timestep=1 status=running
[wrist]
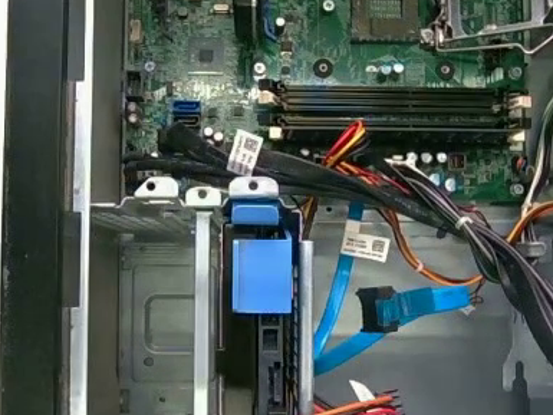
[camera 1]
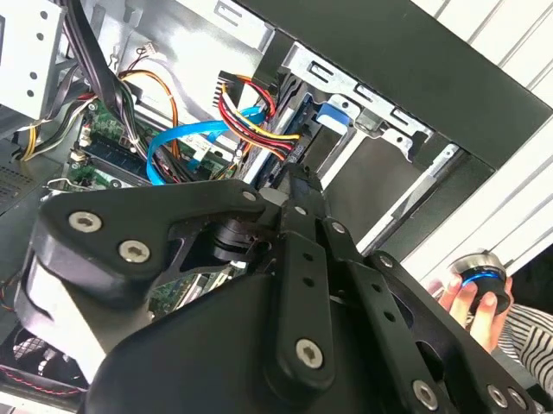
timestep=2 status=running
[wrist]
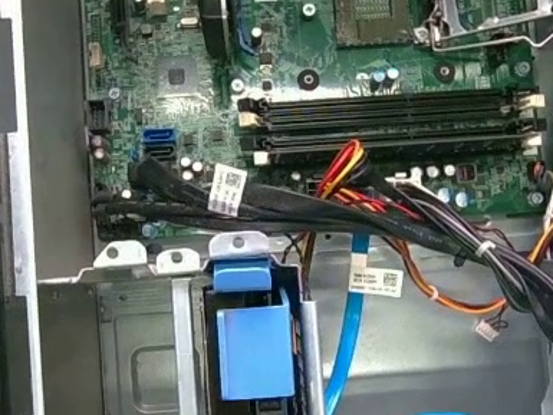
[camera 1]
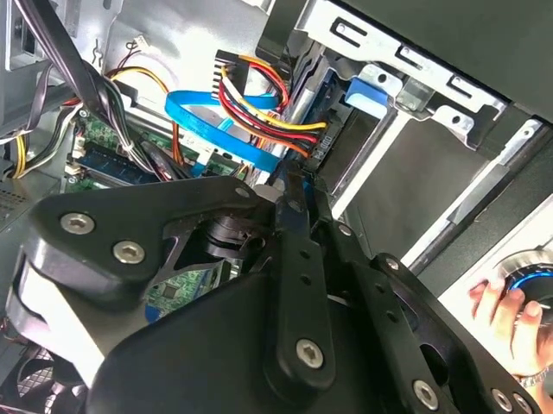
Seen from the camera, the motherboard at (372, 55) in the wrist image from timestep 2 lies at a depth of 0.321 metres.
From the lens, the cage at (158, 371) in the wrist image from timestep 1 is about 0.343 metres away.
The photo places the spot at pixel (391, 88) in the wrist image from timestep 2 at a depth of 0.318 metres.
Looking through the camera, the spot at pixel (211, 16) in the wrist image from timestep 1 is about 0.355 metres away.
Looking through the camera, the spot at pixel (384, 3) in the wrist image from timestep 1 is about 0.361 metres away.
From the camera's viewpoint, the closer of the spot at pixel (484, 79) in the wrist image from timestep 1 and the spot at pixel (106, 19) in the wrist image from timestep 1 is the spot at pixel (106, 19) in the wrist image from timestep 1.
